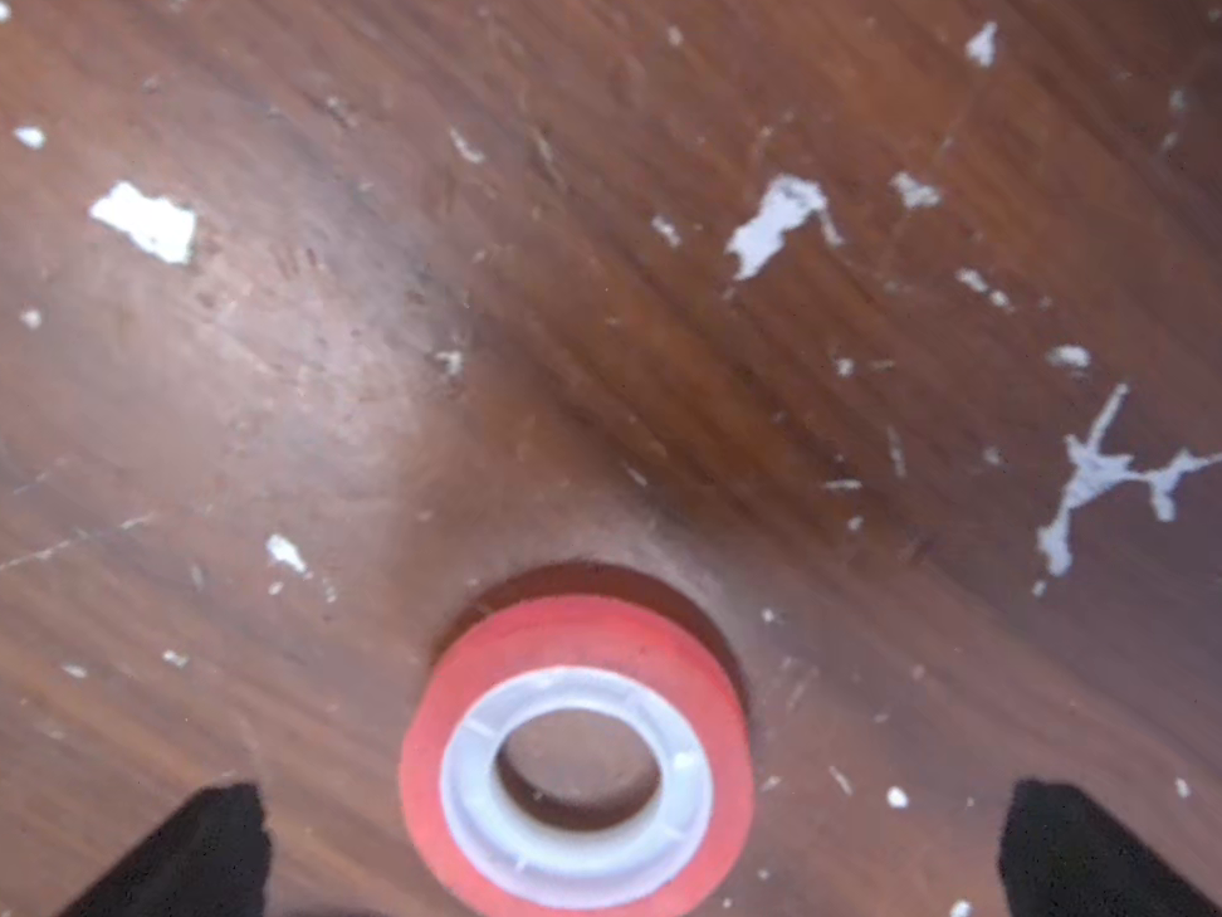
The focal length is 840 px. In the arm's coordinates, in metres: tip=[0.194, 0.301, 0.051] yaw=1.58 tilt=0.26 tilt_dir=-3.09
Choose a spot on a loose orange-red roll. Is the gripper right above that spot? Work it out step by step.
Loose orange-red roll: at (576, 769)
Going straight down, the gripper lands at: (642, 696)
Gap right in the image ≈ -0.010 m
Gap up in the image ≈ -0.017 m
Image right, in the arm's axes = (cos(yaw), sin(yaw)) = (cos(1.58), sin(1.58)) = (-0.009, 1.000)
Image up, in the arm's axes = (-sin(yaw), cos(yaw)) = (-1.000, -0.009)
Move = gap right · image right + gap up · image up = -0.010 · (-0.009, 1.000) + (-0.017) · (-1.000, -0.009) = (0.017, -0.010) m
New position = tip + move = (0.194, 0.301) + (0.017, -0.010) = (0.211, 0.291) m
Distance to move = √(0.017² + (-0.010)²) = 0.01972 m
Lined up (within 0.02 m)? 0.01972 < 0.02, so yes
